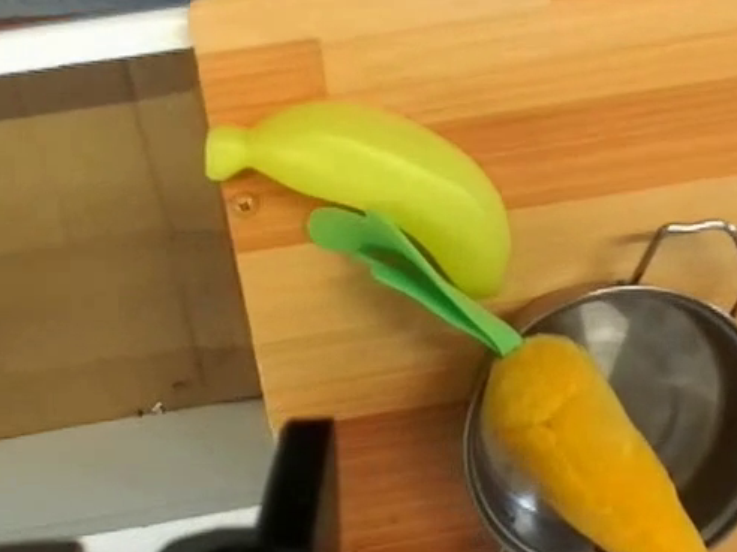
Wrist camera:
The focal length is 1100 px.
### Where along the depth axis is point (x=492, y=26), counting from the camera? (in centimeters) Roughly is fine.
34 cm

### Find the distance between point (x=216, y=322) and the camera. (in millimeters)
467 mm

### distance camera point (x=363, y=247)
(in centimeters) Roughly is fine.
34 cm

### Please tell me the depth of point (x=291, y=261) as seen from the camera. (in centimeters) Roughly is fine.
35 cm

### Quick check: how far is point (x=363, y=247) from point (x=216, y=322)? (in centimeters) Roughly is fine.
15 cm

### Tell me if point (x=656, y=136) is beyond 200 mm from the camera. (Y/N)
Y

